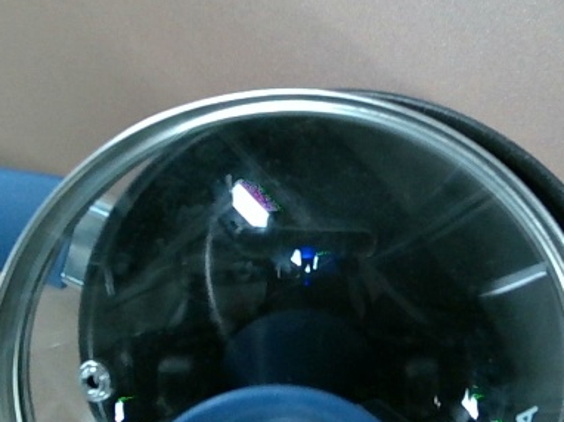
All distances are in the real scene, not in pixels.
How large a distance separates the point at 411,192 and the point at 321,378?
0.056 metres

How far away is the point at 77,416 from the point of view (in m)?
0.189

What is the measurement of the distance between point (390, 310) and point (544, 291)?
0.139 feet

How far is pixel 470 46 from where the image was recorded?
0.221 metres

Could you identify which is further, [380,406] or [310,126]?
[310,126]

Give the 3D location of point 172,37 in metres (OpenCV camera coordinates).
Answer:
(-0.048, -0.076, 0.251)

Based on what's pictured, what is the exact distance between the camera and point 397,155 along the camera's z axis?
0.515 feet

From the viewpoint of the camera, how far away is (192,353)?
0.558ft

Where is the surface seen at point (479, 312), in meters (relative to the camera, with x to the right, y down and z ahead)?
(0.056, 0.029, 0.159)

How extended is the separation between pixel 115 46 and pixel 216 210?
129mm

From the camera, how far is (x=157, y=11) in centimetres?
24.9

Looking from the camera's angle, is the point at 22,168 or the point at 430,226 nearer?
the point at 430,226

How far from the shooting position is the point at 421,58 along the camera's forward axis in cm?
22.7

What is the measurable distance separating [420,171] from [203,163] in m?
0.062

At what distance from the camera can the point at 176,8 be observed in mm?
247

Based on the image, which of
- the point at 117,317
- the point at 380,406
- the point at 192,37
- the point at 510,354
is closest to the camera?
the point at 380,406

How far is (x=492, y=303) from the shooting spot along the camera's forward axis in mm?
158

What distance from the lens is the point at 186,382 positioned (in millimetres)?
170

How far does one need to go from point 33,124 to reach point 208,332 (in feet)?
0.537

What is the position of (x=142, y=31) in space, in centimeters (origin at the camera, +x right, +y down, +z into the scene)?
(-6.1, -7.9, 25.3)

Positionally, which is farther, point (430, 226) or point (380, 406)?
point (430, 226)

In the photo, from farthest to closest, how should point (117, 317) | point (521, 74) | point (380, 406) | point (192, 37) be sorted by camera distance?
point (192, 37)
point (521, 74)
point (117, 317)
point (380, 406)

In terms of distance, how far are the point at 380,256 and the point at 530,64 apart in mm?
115
